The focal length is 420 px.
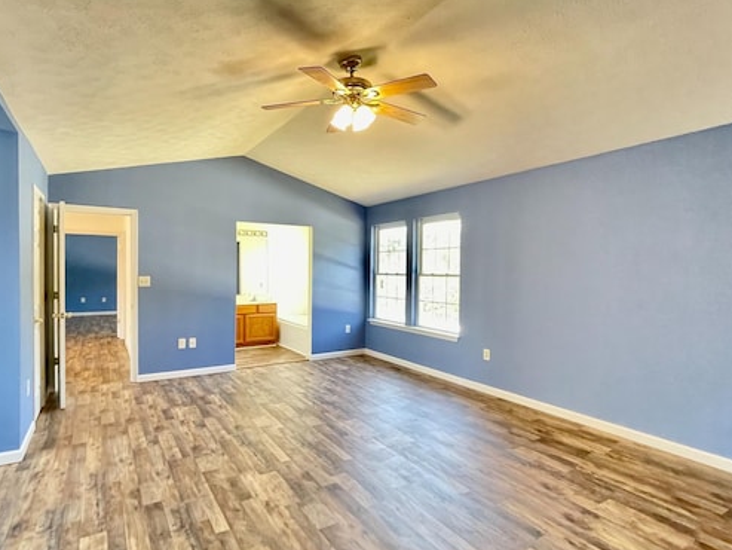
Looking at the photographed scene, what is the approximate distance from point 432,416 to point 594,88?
2.95m

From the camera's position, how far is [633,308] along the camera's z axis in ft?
11.6

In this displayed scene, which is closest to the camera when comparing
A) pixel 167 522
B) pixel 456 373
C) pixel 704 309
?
pixel 167 522

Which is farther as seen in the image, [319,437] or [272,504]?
[319,437]

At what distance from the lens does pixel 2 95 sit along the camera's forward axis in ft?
7.69

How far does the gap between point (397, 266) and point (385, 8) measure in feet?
13.9

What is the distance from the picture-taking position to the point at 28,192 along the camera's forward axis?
3.22 m

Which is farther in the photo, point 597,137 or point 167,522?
point 597,137

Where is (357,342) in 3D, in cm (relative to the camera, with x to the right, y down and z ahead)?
(-16, 109, 669)

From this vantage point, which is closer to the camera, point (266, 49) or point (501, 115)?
point (266, 49)

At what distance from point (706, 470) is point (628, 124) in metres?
2.57

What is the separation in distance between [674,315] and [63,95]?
4561 millimetres

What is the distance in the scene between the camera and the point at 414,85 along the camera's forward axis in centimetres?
238

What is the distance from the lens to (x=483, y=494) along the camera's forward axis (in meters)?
2.61

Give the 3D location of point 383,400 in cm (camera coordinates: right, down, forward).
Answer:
(18, 133, 441)

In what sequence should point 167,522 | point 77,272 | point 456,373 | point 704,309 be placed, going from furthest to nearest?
point 77,272
point 456,373
point 704,309
point 167,522

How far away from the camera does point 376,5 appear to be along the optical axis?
2.15 meters

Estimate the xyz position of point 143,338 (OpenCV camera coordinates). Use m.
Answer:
(-2.70, 0.77, 4.93)

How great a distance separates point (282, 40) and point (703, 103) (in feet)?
9.06

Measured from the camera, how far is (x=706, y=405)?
3139mm

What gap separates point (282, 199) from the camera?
232 inches

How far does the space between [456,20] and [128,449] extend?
3.71 meters

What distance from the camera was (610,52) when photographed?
2.51 metres
